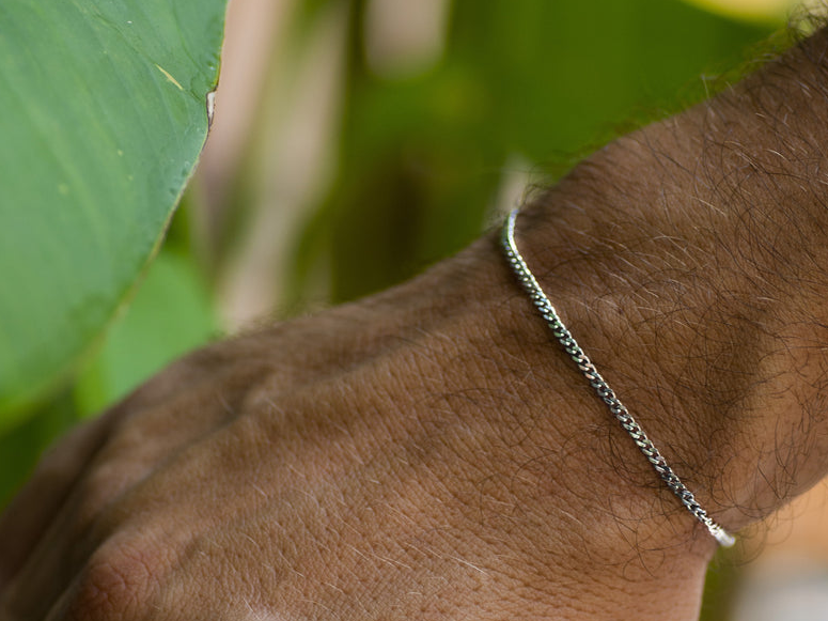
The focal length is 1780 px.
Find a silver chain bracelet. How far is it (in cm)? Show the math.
Pixel: (604, 387)
Endpoints: (502, 230), (723, 547)
Span in the image = √((723 − 502)² + (547 − 230)²) = 386 px
Real span ≈ 6.5 cm
Depth = focal length × real span / span in the image = 1780 × 6.5 / 386 = 30.0 cm
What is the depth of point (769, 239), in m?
0.291
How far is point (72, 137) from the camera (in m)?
0.225
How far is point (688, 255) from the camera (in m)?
0.297
